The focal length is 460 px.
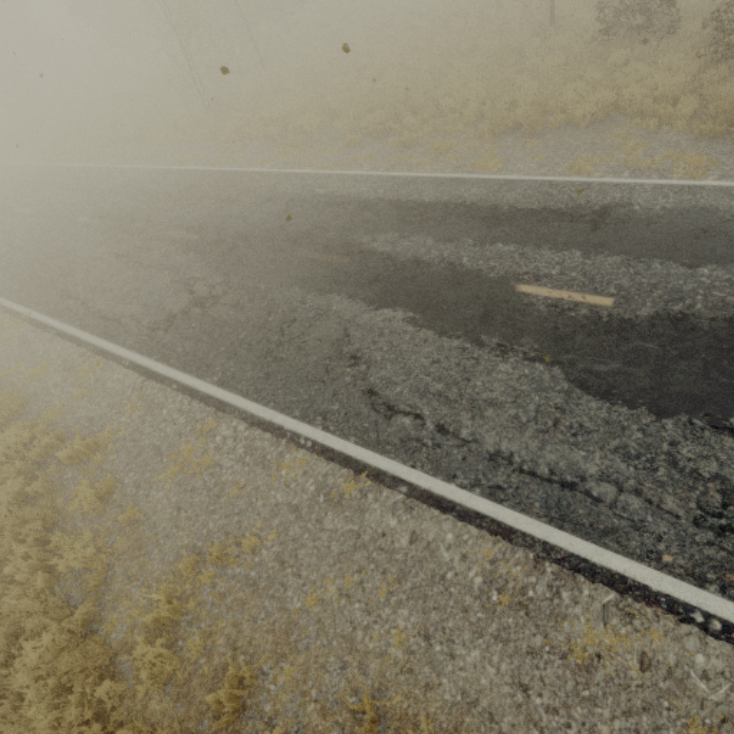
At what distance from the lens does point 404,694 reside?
477cm

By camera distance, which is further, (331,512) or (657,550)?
(331,512)

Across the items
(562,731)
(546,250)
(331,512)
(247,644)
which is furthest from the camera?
(546,250)

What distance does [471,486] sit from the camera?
18.8 ft

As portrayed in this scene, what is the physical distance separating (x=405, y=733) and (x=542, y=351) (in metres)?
4.74

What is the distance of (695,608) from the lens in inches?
173

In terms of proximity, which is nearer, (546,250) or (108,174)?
(546,250)

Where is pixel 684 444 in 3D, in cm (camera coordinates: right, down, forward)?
(363, 87, 525)

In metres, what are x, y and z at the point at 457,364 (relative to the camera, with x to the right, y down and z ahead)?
(1.37, -0.06, 6.90)

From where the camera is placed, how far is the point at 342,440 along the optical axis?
673 cm

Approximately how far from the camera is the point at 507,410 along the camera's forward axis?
6191 mm

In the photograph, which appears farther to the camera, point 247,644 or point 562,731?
point 247,644

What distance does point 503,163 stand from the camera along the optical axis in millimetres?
10789

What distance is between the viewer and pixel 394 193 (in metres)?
10.8

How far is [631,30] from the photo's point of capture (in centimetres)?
1308

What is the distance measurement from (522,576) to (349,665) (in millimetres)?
2061

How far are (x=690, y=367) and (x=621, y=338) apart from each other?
2.92 feet

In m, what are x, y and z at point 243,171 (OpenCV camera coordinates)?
(-3.96, -6.31, 14.50)

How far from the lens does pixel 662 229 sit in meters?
7.52

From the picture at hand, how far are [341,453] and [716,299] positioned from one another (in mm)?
5691

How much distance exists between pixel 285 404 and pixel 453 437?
2.80 meters

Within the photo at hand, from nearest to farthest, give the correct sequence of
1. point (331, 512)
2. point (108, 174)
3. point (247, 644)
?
1. point (247, 644)
2. point (331, 512)
3. point (108, 174)

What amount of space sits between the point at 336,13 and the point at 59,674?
108 feet
